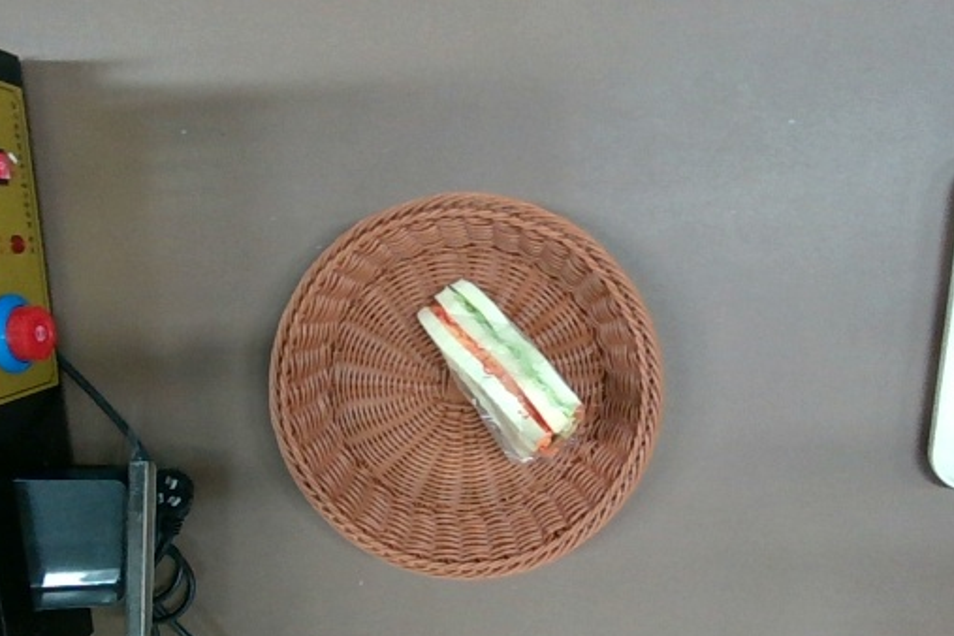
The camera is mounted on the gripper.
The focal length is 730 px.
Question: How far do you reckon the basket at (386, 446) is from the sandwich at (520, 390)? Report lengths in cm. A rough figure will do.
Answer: 16 centimetres or so.

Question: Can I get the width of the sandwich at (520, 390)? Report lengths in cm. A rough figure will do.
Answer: It measures about 6 centimetres.

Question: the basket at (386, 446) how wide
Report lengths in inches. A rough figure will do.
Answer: Probably around 11 inches.

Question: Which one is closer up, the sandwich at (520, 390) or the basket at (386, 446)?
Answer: The closer one is the sandwich.

